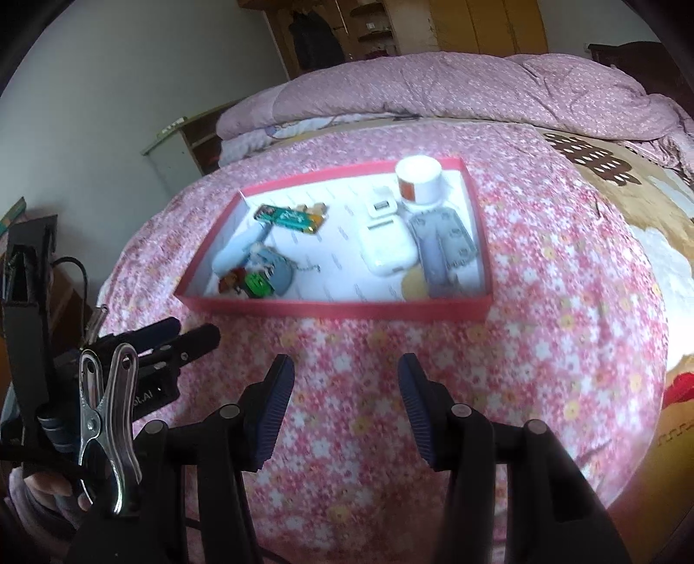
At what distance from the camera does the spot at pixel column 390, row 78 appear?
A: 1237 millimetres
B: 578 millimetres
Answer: B
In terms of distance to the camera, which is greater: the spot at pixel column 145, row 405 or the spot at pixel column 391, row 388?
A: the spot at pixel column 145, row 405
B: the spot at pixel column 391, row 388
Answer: B
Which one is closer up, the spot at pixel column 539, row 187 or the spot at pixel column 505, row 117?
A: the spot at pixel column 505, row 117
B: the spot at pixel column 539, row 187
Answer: B
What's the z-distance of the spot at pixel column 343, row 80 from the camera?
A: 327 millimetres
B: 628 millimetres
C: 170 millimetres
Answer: B
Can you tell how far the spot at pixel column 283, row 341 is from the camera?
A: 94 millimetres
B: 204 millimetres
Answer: B
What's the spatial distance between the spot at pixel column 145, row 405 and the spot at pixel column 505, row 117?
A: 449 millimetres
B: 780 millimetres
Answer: B
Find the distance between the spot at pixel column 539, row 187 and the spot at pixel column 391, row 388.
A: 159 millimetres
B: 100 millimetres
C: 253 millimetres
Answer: C
